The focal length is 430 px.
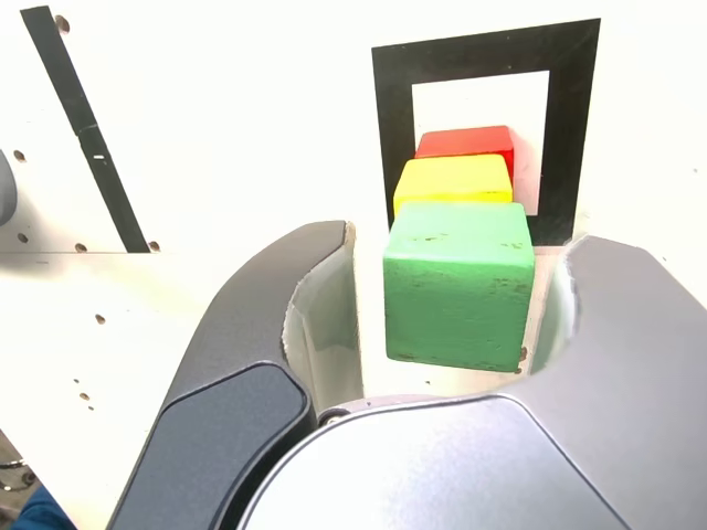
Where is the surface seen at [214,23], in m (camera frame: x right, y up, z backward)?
(-0.068, 0.121, -0.215)

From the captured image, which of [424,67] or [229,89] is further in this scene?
[229,89]

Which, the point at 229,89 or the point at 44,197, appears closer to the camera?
the point at 229,89

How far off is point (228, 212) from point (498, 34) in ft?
0.581

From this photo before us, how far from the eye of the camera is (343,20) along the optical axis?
0.659ft

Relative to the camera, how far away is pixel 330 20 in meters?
0.202

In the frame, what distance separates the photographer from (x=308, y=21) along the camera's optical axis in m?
0.204

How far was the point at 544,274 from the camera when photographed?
242mm

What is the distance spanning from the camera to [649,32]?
17.8 cm

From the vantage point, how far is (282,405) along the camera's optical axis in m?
0.066

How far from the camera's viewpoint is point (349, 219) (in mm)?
253

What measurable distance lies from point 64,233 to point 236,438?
12.45 inches

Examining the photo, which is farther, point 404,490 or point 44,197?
point 44,197

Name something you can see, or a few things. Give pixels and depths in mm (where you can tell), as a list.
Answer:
- yellow cube [453, 182]: 153 mm
- green cube [458, 282]

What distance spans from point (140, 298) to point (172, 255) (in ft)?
0.185

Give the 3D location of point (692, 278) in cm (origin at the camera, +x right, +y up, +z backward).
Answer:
(18.0, -0.7, -22.5)

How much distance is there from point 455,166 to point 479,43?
2.72 inches

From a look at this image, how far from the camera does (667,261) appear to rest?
223mm
